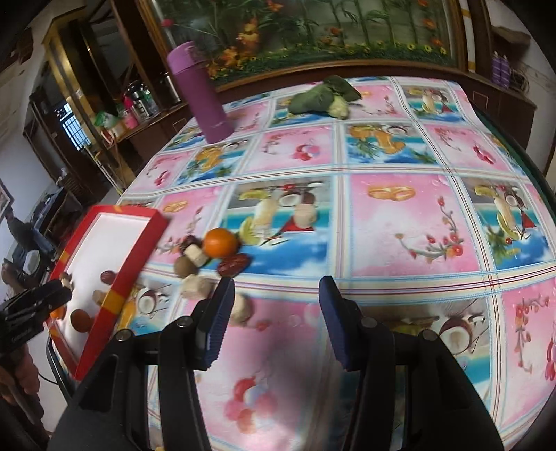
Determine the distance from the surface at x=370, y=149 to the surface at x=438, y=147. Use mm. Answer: Around 110 mm.
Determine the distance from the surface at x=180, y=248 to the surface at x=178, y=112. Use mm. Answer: Around 1419 mm.
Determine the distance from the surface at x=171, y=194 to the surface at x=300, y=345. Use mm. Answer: Around 303 mm.
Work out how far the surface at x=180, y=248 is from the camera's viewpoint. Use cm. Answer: Roughly 21.3 cm from the viewpoint.
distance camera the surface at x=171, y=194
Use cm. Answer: That's 32.4 cm.
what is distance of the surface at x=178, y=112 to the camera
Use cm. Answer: Roughly 121.3 cm from the viewpoint.
